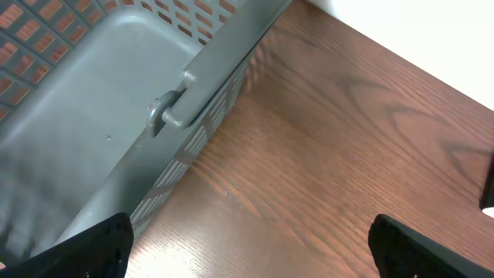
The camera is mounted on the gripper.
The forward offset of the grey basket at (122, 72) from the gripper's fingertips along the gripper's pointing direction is 0.318 m.
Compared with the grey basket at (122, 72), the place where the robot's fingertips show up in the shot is lower.
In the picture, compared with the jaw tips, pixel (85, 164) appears higher.
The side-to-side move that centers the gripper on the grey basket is 0.196 m to the left.
